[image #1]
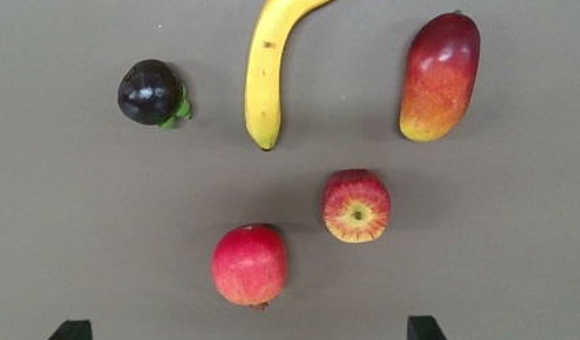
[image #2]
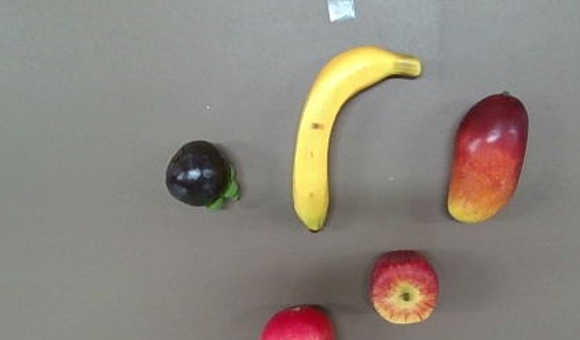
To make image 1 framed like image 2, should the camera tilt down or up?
up
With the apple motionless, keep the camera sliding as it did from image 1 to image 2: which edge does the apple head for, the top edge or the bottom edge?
the bottom edge
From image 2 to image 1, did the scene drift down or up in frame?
up
